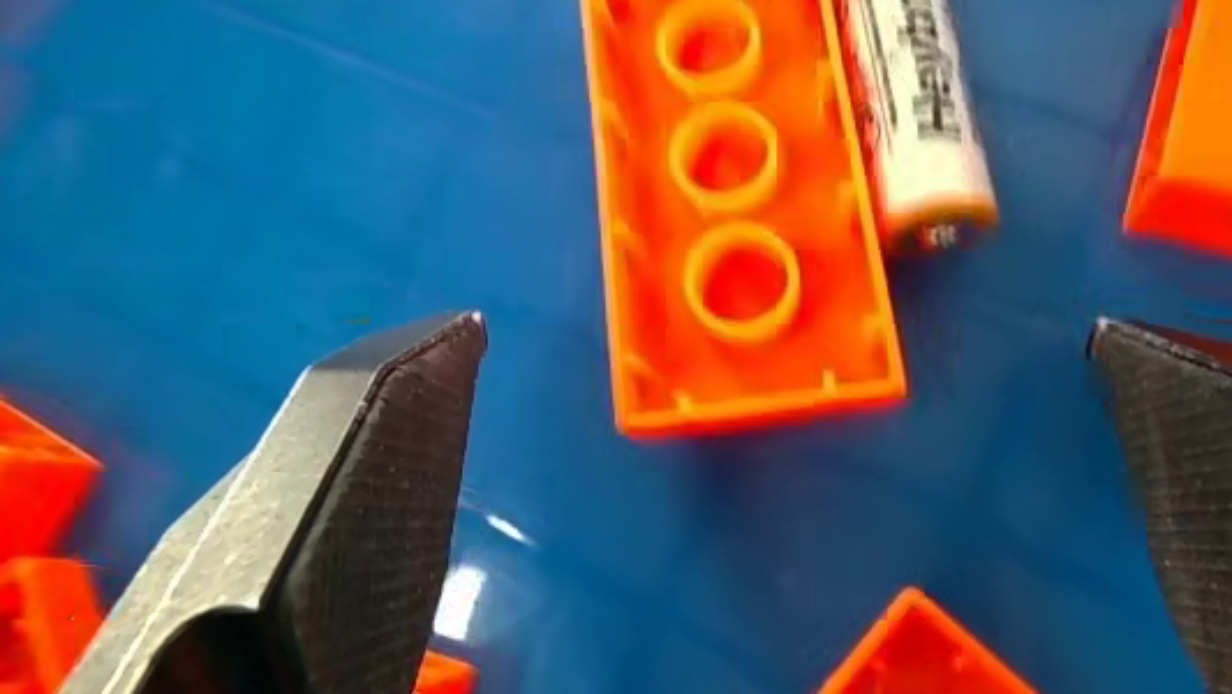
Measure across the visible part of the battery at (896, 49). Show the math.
Real size ≈ 1.3 cm
Opposite edges: (855, 58), (955, 38)
Size in pixels = √((955 - 855)² + (58 - 38)²) = 102 px
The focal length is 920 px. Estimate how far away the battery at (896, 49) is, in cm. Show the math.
Depth = focal length · real size / size in pixels = 920 · 1.3 / 102 = 11.7 cm
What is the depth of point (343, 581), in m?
0.066
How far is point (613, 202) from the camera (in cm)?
11.0
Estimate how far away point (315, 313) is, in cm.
13.5
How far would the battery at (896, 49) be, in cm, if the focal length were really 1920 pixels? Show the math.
Depth = focal length · real size / size in pixels = 1920 · 1.3 / 102 = 24.5 cm
